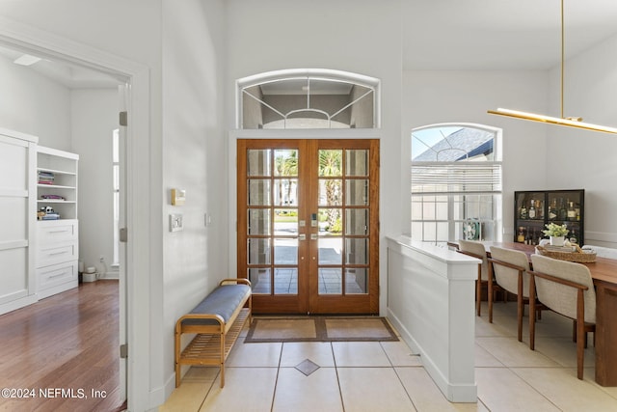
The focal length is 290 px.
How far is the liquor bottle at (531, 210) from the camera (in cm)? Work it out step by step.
Edges: (532, 199), (532, 218)
Physical size: about 30.3 cm
Apparent size = 218 - 199 = 19 px
Depth = focal length * physical size / apparent size = 290 * 30.3 / 19 = 462.5 cm
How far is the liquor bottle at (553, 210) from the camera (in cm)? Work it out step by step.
Edges: (552, 198), (553, 219)
Physical size: about 30.9 cm
Apparent size = sqrt((553 - 552)^2 + (219 - 198)^2) = 21 px
Depth = focal length * physical size / apparent size = 290 * 30.9 / 21 = 426.7 cm
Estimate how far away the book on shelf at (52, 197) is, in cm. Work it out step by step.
Edges: (40, 197), (65, 198)
Physical size: about 37.9 cm
Apparent size = sqrt((65 - 40)^2 + (198 - 197)^2) = 25 px
Depth = focal length * physical size / apparent size = 290 * 37.9 / 25 = 439.6 cm
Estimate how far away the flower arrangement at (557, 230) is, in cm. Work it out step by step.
Edges: (542, 230), (569, 230)
Physical size: about 28.9 cm
Apparent size = 569 - 542 = 27 px
Depth = focal length * physical size / apparent size = 290 * 28.9 / 27 = 310.4 cm
